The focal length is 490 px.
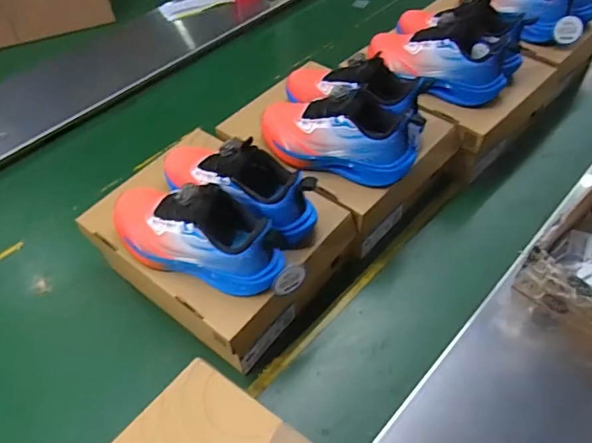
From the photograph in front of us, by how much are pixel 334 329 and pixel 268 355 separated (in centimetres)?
9.9

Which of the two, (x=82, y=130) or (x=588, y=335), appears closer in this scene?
(x=588, y=335)

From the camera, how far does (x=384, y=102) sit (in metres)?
0.686

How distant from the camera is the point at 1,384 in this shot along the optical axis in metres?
0.637

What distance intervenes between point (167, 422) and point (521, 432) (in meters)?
0.396

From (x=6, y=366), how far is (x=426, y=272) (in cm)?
59.4

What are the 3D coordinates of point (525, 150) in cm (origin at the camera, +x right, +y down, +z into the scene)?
(43.5, -13.4, 92.1)

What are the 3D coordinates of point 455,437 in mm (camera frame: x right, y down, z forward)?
(183, 249, 560)

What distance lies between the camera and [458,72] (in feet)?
2.459

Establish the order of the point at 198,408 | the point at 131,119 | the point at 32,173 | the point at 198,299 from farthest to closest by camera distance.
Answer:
the point at 131,119, the point at 32,173, the point at 198,299, the point at 198,408

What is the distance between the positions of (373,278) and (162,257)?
0.312 meters

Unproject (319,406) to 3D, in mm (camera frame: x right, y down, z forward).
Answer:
(30, 237, 621)

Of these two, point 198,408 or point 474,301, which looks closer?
point 198,408

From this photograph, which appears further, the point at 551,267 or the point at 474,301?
the point at 474,301

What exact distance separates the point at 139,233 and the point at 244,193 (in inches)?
5.37

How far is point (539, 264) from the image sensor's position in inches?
23.61

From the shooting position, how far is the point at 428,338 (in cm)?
64.4

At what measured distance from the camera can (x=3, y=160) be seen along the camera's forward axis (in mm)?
903

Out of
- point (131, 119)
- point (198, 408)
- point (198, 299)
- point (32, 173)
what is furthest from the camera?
point (131, 119)

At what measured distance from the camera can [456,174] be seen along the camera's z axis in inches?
31.51

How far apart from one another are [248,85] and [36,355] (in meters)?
0.724

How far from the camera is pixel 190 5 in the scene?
4.102ft

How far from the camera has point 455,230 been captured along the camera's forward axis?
0.777 meters
